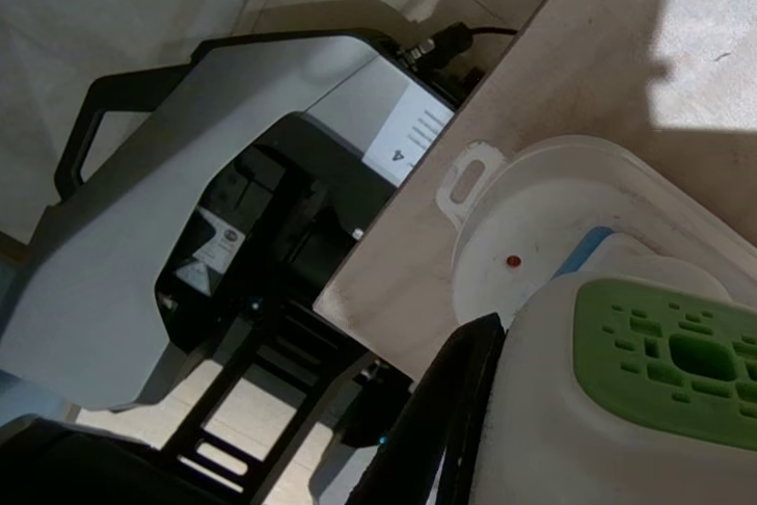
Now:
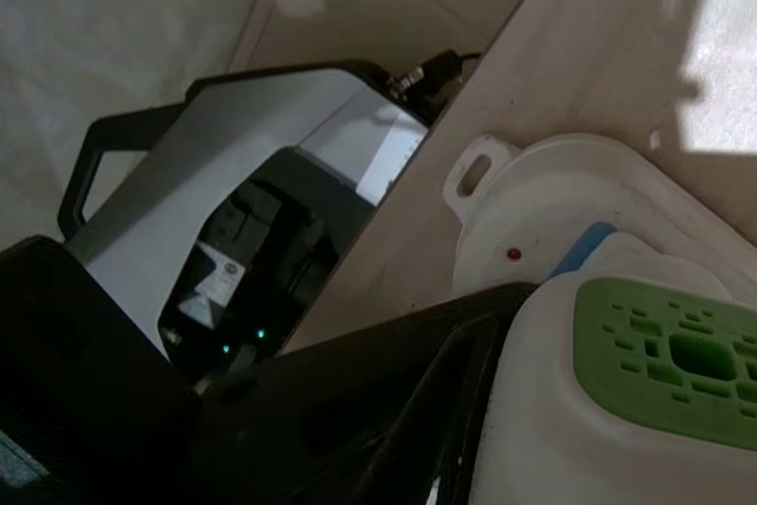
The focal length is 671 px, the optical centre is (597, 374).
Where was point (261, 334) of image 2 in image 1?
[256, 305]
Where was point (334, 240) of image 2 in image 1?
[339, 212]
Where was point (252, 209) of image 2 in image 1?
[255, 175]
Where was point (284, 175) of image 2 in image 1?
[289, 141]
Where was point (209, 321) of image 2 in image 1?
[206, 288]
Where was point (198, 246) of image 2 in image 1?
[198, 212]
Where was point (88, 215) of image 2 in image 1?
[86, 176]
